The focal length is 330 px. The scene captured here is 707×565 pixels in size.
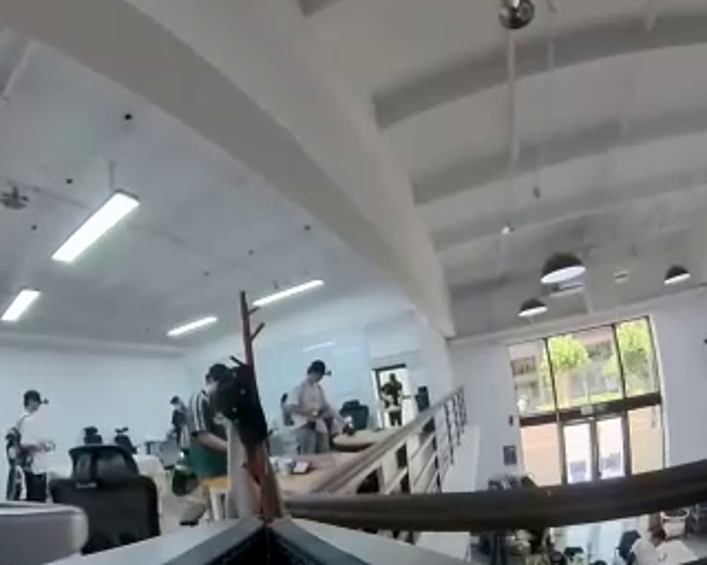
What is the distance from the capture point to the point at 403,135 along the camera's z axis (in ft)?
12.223

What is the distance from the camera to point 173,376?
615.8 centimetres

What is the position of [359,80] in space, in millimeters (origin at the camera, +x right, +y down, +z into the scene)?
(115, -1837, 2974)

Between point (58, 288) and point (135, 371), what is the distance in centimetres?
227.6

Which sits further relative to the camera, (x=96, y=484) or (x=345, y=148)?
(x=345, y=148)

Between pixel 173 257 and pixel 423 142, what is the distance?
3.794m

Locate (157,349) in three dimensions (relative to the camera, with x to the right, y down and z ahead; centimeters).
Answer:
(-381.2, 123.5, 569.9)

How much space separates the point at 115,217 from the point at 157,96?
1895 mm

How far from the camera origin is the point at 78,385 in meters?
4.439

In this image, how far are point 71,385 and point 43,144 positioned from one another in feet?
14.642

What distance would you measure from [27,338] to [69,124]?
14.034 feet

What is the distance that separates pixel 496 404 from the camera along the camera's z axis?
689.6cm

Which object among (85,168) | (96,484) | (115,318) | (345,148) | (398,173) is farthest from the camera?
(115,318)

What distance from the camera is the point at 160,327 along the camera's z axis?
229.55 inches

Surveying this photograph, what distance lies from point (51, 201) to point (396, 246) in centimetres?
354.0

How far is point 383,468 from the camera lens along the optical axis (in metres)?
1.474

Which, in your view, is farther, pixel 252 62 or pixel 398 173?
pixel 398 173

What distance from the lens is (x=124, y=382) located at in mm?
5222

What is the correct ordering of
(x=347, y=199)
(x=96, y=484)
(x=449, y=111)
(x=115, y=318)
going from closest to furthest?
(x=96, y=484) → (x=347, y=199) → (x=449, y=111) → (x=115, y=318)

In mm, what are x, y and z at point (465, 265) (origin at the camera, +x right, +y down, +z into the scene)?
(2255, -366, 6969)

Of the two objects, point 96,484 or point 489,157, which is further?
point 489,157

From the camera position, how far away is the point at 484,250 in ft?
21.460

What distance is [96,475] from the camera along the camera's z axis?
2.854 ft
